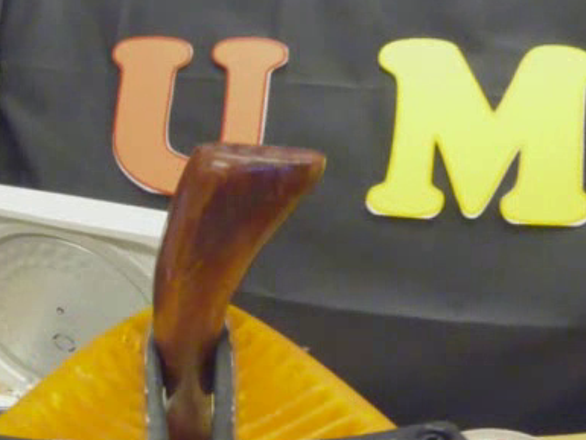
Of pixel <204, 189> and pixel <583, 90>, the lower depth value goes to pixel <204, 189>.
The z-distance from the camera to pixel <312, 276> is 77 cm.
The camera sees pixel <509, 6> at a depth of 65 cm.
